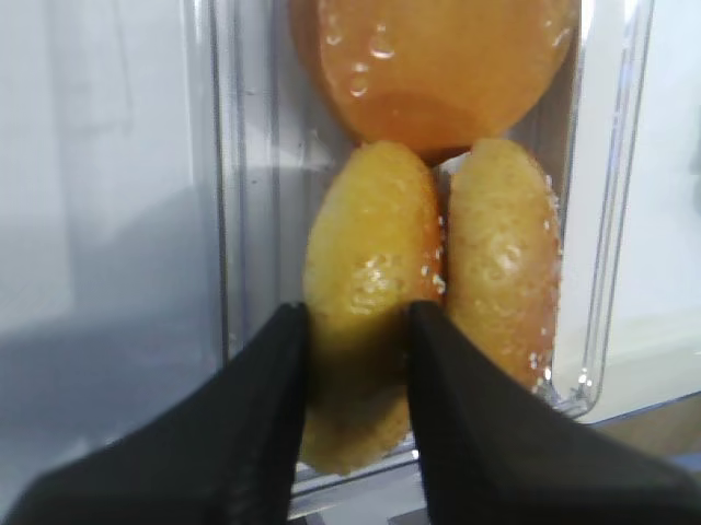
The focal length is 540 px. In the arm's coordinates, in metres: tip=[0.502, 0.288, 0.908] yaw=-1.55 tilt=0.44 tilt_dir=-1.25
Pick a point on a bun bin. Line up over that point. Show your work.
Bun bin: pixel (225, 219)
Where the gripper would land: (356, 361)
Gap right in the picture ~ -0.013 m
Gap up in the picture ~ 0.019 m
Picture right, in the arm's axes = (cos(yaw), sin(yaw)) = (cos(-1.55), sin(-1.55)) = (0.021, -1.000)
Picture up, in the arm's axes = (-sin(yaw), cos(yaw)) = (1.000, 0.021)
Move = gap right * picture right + gap up * picture up = -0.013 * (0.021, -1.000) + 0.019 * (1.000, 0.021) = (0.019, 0.013) m
New position = tip + move = (0.502, 0.288) + (0.019, 0.013) = (0.521, 0.301) m
Length of the move = sqrt(0.019**2 + 0.013**2) = 0.023 m
Lined up before the move (within 0.02 m)? 0.023 >= 0.02, so no
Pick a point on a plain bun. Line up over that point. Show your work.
Plain bun: pixel (433, 66)
Where the gripper would land: (356, 361)
Gap right in the picture ~ 0.046 m
Gap up in the picture ~ 0.067 m
Picture right, in the arm's axes = (cos(yaw), sin(yaw)) = (cos(-1.55), sin(-1.55)) = (0.021, -1.000)
Picture up, in the arm's axes = (-sin(yaw), cos(yaw)) = (1.000, 0.021)
Move = gap right * picture right + gap up * picture up = 0.046 * (0.021, -1.000) + 0.067 * (1.000, 0.021) = (0.068, -0.045) m
New position = tip + move = (0.502, 0.288) + (0.068, -0.045) = (0.570, 0.243) m
Length of the move = sqrt(0.068**2 + (-0.045)**2) = 0.082 m
Lined up before the move (within 0.02 m)? 0.082 >= 0.02, so no
